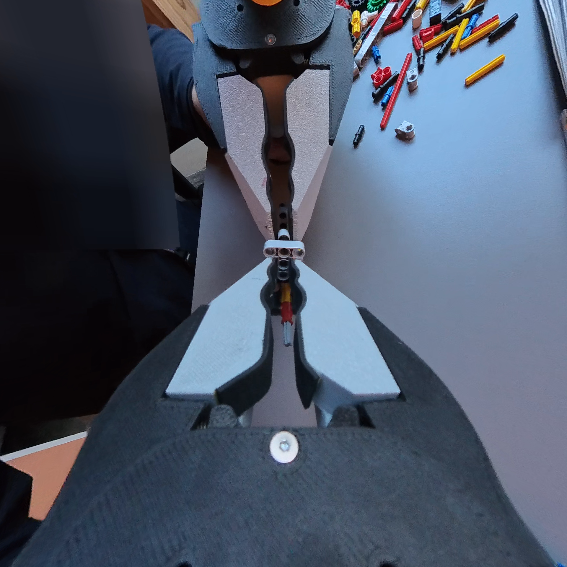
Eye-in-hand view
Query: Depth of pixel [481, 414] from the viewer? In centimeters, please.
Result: It's 14.5 centimeters away.
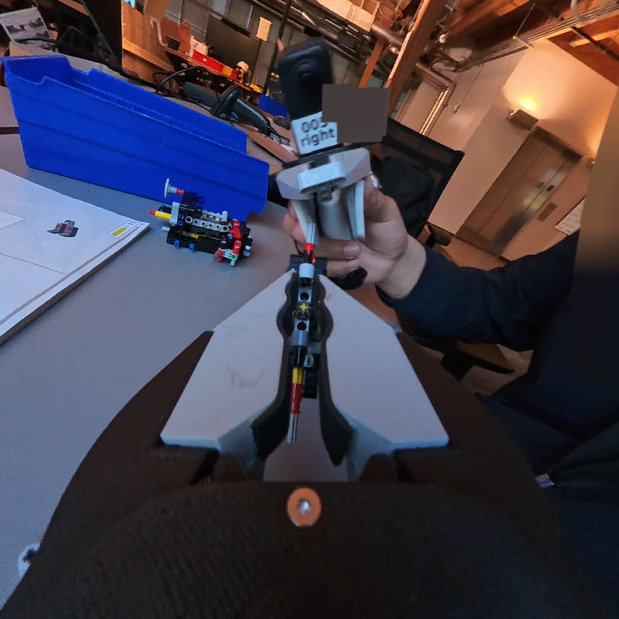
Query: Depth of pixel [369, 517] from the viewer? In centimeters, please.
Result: It's 4.9 centimeters away.
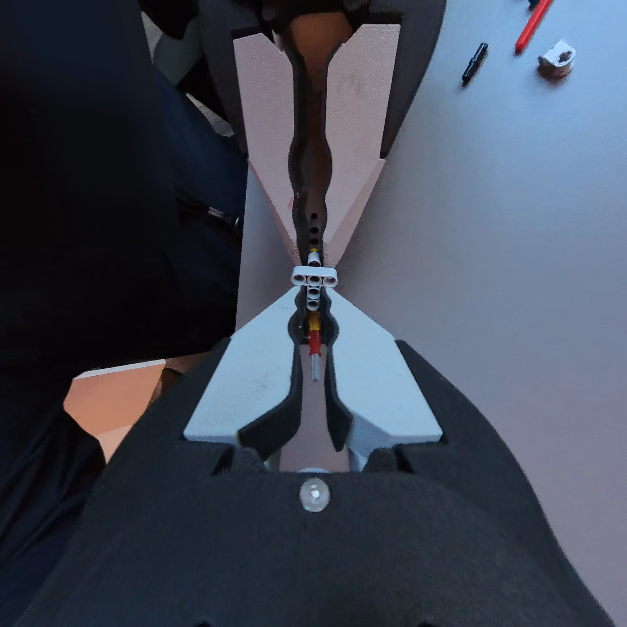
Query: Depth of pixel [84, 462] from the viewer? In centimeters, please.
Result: It's 25.0 centimeters away.
